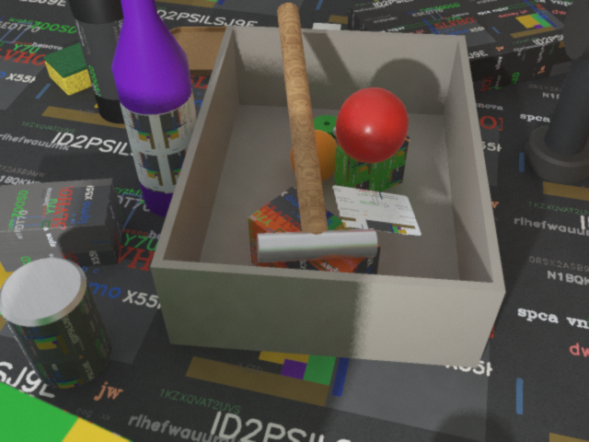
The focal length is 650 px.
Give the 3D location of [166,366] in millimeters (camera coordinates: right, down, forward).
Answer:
(-124, 141, 630)

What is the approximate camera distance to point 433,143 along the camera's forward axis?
2.796 feet

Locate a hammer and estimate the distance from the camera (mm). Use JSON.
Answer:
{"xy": [307, 169], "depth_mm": 636}

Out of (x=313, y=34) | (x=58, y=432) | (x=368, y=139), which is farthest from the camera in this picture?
(x=313, y=34)

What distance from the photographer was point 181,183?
0.632 meters

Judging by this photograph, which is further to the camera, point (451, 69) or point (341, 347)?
point (451, 69)

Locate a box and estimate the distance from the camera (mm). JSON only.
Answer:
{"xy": [60, 223], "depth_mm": 673}

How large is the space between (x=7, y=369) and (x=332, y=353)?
314 mm

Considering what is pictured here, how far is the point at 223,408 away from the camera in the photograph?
600 mm

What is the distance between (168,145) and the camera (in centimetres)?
69.0

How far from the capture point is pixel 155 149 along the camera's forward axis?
27.22 inches

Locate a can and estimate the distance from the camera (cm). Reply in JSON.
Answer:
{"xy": [56, 321], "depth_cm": 54.1}

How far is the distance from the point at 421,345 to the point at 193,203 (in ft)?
0.874

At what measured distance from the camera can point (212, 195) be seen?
764 mm

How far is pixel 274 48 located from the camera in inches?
33.13

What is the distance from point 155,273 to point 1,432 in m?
0.317

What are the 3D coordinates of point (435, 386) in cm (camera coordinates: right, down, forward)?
(13.3, 15.5, 61.4)

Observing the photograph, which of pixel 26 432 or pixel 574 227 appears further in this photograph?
pixel 574 227

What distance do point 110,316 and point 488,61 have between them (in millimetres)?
599

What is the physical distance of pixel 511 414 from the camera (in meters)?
0.594

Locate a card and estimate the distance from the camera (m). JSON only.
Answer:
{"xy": [375, 211], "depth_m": 0.644}
